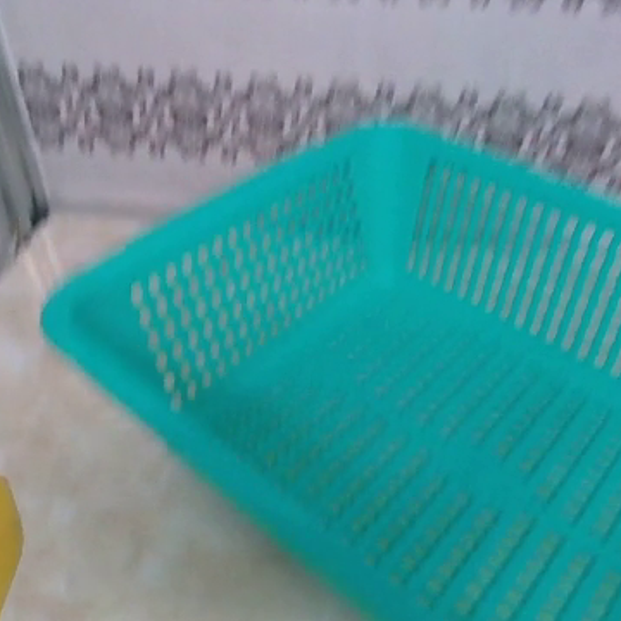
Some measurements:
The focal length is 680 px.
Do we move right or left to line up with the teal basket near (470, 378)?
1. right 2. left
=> 1. right
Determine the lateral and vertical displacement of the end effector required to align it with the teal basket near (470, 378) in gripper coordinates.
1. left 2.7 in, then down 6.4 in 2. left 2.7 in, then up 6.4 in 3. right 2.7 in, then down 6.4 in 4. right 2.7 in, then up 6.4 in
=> 3. right 2.7 in, then down 6.4 in
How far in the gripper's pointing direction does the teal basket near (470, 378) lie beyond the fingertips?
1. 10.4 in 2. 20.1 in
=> 1. 10.4 in
